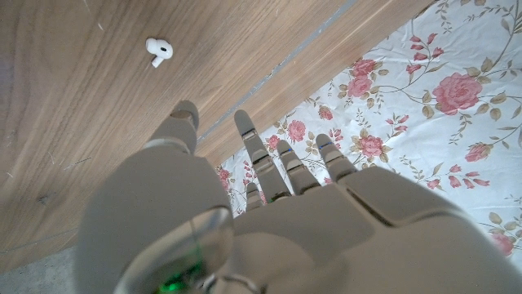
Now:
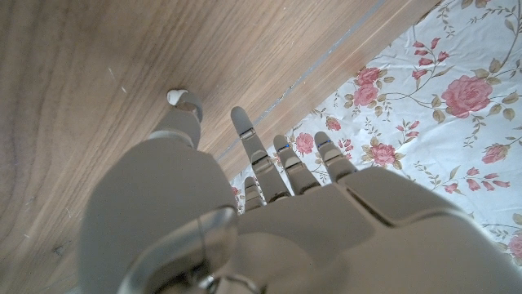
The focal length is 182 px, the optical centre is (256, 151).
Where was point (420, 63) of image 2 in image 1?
[415, 57]
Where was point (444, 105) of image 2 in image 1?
[434, 101]
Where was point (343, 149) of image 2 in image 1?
[333, 138]
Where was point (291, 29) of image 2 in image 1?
out of view
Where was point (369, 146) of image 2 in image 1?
[358, 137]
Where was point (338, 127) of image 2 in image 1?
[330, 117]
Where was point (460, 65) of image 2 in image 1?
[453, 62]
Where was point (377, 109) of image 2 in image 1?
[369, 100]
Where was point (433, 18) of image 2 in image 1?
[432, 13]
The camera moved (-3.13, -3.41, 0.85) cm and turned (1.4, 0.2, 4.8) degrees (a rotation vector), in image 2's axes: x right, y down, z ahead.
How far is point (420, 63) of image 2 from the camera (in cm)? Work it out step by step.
Match in image 1: (415, 57)
Lens distortion: small, but non-square pixels can throw off triangulation
Depth ≈ 45.0 cm
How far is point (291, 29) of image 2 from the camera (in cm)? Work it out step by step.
Match in image 1: out of view, so can't triangulate
Depth ≈ 19.7 cm
